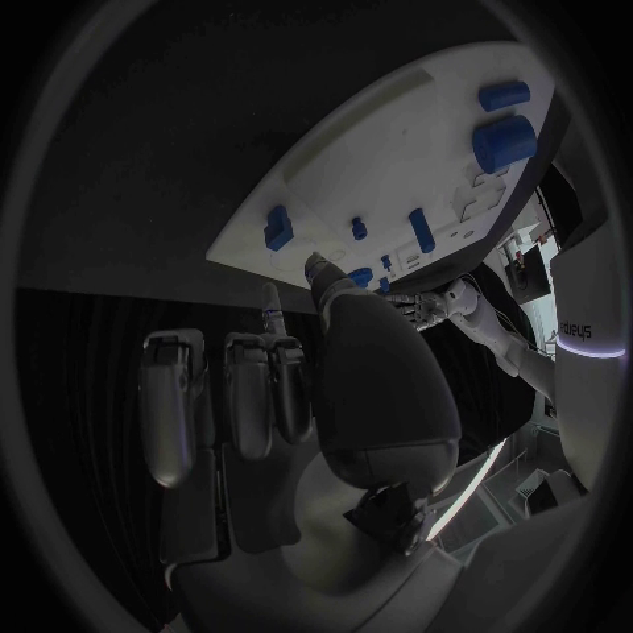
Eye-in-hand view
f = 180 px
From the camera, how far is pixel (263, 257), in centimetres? It's 19.6 cm away.
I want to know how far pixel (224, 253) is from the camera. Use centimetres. 16.8 cm.
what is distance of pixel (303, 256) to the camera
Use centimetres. It's about 21.8 cm away.
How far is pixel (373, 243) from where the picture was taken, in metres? 0.201 m, roughly.
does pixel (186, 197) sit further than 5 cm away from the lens Yes.
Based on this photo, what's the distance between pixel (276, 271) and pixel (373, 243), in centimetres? Approximately 12.9 cm.
